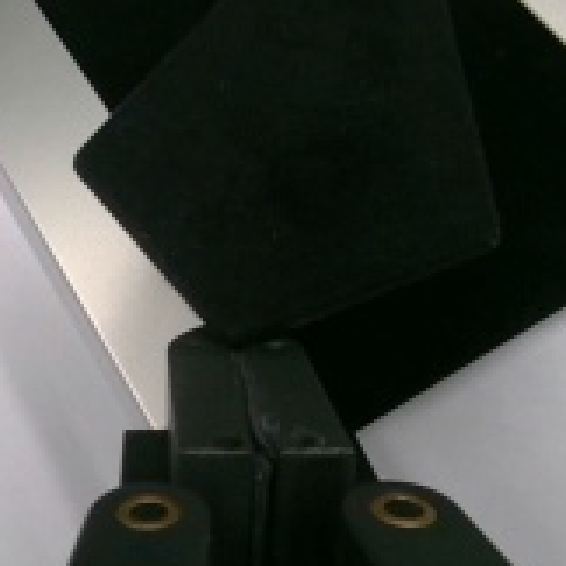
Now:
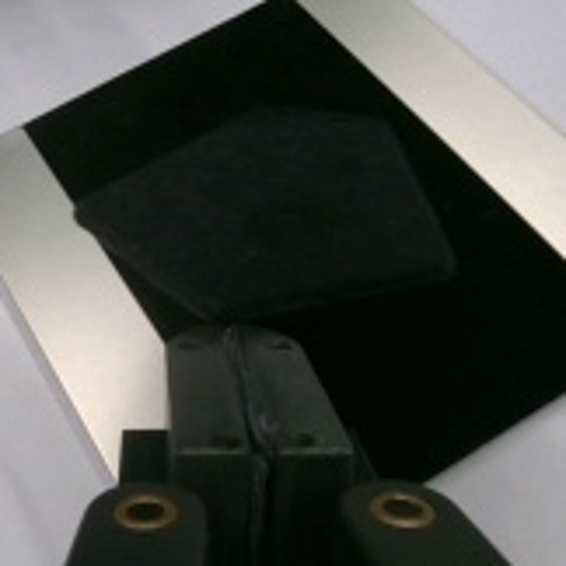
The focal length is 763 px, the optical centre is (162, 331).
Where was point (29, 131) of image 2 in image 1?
out of view
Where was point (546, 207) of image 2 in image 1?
out of view
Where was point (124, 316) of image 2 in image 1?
hidden
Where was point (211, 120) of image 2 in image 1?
out of view
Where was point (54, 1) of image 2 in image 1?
out of view
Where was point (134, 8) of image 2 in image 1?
out of view
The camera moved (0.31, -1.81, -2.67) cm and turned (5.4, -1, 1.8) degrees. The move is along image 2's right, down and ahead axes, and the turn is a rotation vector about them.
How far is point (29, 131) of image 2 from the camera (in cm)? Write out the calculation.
Match in image 1: out of view, so can't triangulate
Depth by eye ≈ 24.7 cm
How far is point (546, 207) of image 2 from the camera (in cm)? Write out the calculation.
Match in image 1: out of view, so can't triangulate
Depth by eye ≈ 21.3 cm
